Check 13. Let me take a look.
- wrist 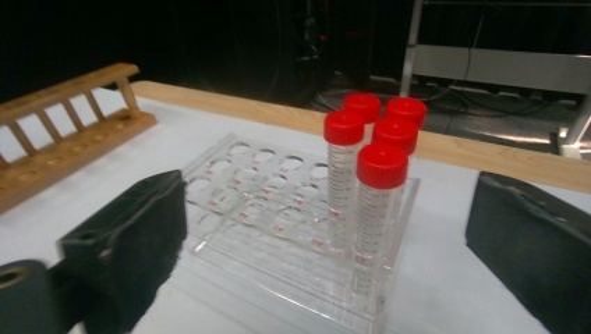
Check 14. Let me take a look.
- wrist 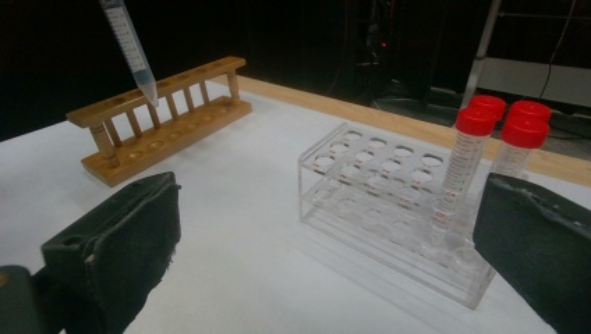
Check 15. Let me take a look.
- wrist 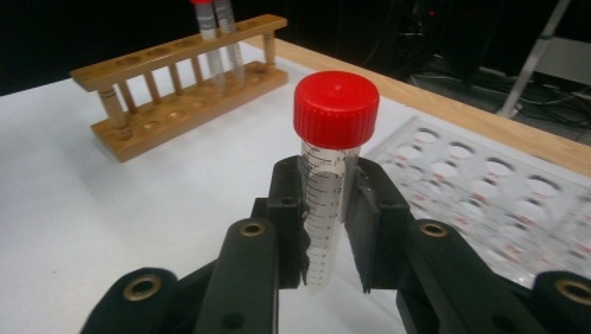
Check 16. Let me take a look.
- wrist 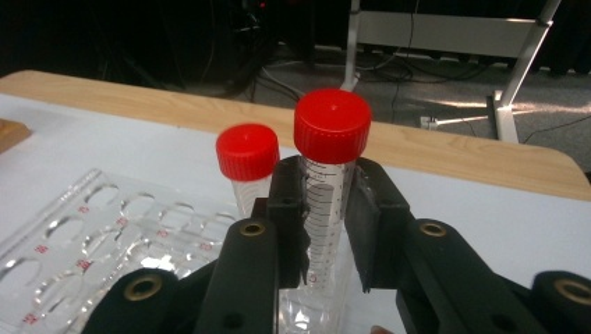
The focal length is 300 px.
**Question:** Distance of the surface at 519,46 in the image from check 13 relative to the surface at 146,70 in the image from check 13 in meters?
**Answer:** 1.88 metres

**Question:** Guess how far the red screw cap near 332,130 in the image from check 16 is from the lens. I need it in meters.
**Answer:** 0.06 metres

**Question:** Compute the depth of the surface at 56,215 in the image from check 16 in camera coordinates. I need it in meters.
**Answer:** 0.15 metres

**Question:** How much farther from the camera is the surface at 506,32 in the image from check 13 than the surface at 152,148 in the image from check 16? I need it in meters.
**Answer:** 1.23 metres

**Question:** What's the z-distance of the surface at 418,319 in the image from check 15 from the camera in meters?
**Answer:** 0.07 metres

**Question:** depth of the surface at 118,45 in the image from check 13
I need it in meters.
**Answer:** 1.27 metres

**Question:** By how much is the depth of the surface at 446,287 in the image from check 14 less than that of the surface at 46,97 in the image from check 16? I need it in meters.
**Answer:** 0.21 metres

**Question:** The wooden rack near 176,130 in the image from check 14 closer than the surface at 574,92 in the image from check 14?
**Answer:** yes

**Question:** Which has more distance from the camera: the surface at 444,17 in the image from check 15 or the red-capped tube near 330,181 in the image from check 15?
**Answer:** the surface at 444,17 in the image from check 15

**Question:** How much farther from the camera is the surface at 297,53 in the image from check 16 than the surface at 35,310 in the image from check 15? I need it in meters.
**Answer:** 1.52 metres

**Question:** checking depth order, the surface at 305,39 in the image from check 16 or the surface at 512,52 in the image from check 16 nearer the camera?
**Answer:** the surface at 512,52 in the image from check 16

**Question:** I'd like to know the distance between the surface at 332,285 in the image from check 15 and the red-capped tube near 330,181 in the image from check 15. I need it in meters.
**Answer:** 0.15 metres

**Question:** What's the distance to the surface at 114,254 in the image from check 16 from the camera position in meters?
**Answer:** 0.14 metres

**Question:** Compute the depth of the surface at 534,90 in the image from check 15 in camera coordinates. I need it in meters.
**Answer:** 1.68 metres

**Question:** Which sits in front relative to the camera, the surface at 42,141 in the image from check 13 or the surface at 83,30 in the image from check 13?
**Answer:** the surface at 42,141 in the image from check 13

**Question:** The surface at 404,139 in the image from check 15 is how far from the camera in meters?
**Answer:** 0.21 metres

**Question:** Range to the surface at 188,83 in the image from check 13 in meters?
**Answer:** 1.57 metres

